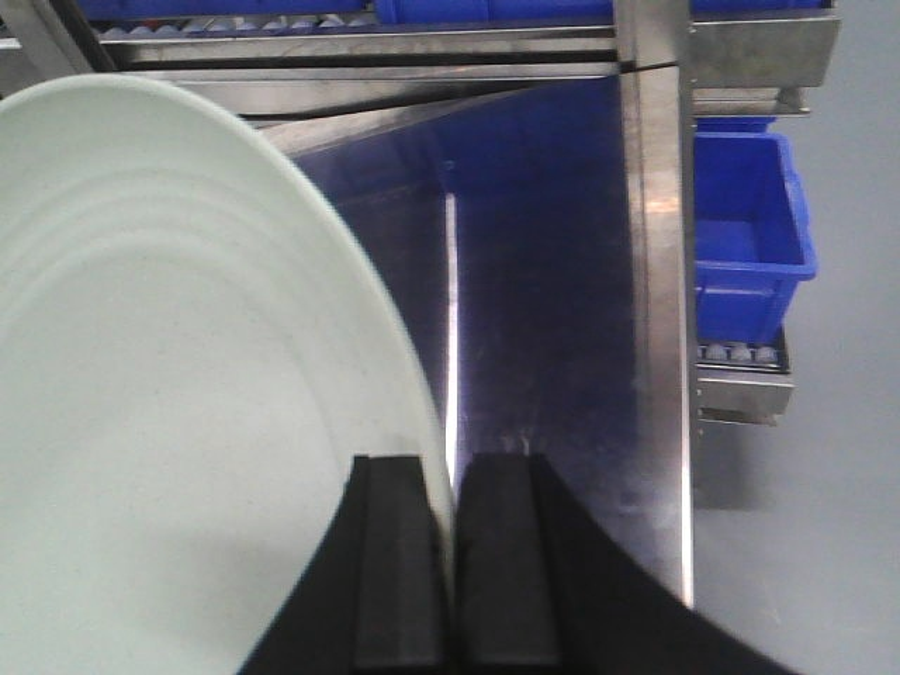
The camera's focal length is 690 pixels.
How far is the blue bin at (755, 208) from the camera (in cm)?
103.5
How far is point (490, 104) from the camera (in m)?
0.60
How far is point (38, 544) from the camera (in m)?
0.17
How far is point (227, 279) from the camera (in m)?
0.15
